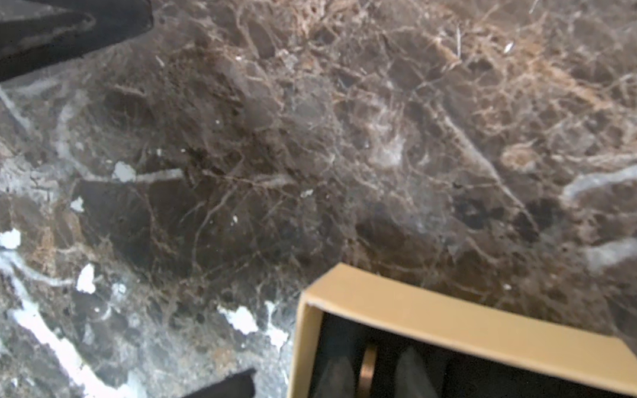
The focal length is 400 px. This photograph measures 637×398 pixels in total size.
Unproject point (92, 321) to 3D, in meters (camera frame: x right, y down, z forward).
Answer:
(-0.078, 0.039, 0.160)

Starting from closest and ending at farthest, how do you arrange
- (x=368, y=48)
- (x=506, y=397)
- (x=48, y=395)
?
1. (x=506, y=397)
2. (x=368, y=48)
3. (x=48, y=395)

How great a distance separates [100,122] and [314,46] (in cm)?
8.4

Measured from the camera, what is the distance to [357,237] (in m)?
0.119

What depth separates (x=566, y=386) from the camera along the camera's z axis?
0.086 metres

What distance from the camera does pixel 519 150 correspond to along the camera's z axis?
0.100m

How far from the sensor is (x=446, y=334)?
3.48 inches

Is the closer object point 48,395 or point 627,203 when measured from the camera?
point 627,203

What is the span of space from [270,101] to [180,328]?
7.7 cm

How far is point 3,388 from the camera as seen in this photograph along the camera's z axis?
17.8cm

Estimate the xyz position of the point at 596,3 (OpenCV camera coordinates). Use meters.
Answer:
(0.072, -0.047, 0.089)

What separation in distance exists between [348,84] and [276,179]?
0.036m

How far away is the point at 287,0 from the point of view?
121mm

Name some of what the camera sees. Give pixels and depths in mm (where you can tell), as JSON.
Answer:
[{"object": "lift-off lid box", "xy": [477, 320], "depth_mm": 97}, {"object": "brassy ring", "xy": [366, 378]}]

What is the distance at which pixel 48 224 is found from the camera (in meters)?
0.164

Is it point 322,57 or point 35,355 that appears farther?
point 35,355

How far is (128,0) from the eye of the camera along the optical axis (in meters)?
0.114

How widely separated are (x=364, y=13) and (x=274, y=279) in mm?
81
